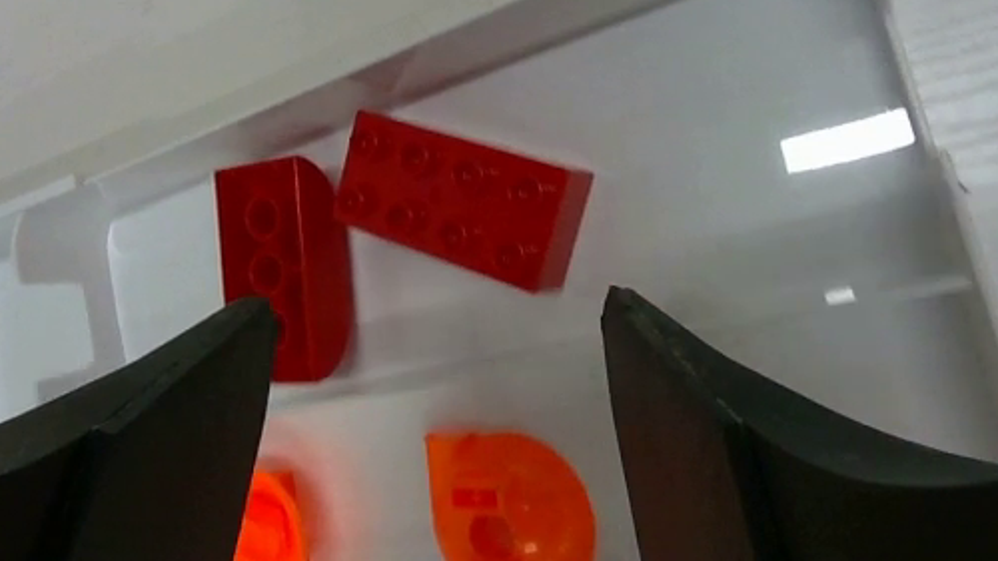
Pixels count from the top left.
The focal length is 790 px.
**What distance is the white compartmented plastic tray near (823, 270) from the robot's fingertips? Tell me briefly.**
Estimated at 9.0 centimetres.

